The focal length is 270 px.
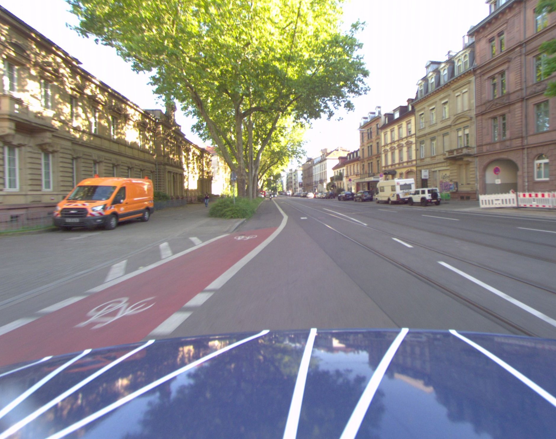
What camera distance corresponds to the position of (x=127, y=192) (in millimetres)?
14497

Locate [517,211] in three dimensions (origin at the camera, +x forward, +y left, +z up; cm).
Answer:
(1583, -1581, 44)

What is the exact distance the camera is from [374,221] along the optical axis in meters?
13.9

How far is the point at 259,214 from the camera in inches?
861

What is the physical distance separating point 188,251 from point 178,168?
32124 mm

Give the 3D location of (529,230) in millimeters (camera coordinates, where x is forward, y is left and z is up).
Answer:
(8997, -9411, -461)

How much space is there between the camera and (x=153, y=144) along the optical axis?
32.5 metres

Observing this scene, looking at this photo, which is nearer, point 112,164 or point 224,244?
point 224,244

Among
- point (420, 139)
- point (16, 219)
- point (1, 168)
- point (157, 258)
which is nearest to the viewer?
point (157, 258)

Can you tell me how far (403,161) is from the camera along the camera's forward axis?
122 feet

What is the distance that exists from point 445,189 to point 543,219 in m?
17.3

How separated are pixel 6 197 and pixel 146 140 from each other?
17383 millimetres

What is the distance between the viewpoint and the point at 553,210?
46.1 feet

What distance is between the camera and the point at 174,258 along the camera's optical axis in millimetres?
7970

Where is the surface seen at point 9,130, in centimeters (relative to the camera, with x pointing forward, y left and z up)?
(1382, 1206, 414)

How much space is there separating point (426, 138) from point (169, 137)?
32254mm

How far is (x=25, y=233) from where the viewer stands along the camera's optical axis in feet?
43.7

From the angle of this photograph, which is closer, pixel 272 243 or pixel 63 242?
pixel 272 243

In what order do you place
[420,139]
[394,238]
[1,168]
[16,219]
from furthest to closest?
[420,139]
[16,219]
[1,168]
[394,238]

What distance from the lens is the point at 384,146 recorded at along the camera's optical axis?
42845mm

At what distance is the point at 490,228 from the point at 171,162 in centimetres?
3481

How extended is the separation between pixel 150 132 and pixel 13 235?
71.2 ft
